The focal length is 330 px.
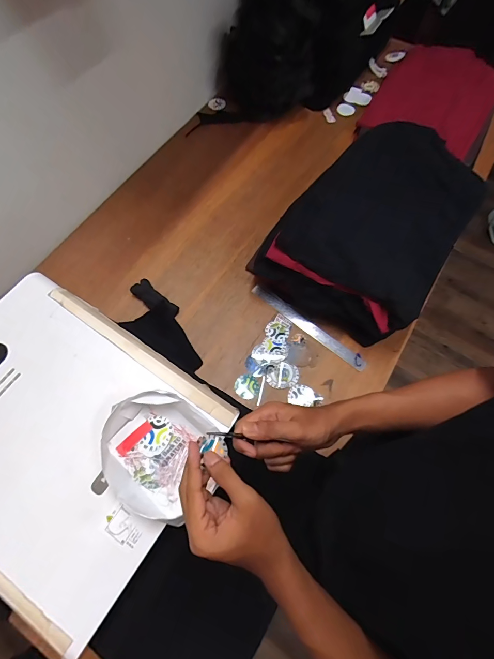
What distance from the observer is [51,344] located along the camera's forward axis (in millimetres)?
608

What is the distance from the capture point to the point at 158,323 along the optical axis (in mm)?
789

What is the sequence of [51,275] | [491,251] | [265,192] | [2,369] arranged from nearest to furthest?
1. [2,369]
2. [51,275]
3. [265,192]
4. [491,251]

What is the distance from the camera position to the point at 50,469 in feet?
1.770

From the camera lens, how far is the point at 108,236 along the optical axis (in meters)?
0.924

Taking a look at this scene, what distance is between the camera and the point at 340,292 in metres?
0.695

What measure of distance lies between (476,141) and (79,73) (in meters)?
1.263

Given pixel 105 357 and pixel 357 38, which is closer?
pixel 105 357

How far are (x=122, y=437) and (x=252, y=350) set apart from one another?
1.141 feet

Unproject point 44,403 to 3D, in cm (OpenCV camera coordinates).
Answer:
(-35.1, 12.9, 57.9)

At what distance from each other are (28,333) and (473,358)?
1.806 metres

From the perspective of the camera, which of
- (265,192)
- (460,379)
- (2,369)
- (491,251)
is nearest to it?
(460,379)

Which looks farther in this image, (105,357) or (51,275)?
(51,275)

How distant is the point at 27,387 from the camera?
58.3cm

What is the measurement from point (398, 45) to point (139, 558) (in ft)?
5.560

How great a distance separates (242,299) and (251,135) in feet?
1.887

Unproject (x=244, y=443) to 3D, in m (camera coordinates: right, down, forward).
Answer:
(-0.003, 0.131, 0.384)

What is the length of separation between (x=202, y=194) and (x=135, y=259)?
0.279m

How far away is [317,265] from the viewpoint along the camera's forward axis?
27.47 inches

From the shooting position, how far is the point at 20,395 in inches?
22.76

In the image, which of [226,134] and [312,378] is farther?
[226,134]

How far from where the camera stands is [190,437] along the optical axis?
0.544 meters

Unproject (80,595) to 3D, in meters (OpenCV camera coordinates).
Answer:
(-0.238, 0.379, 0.475)
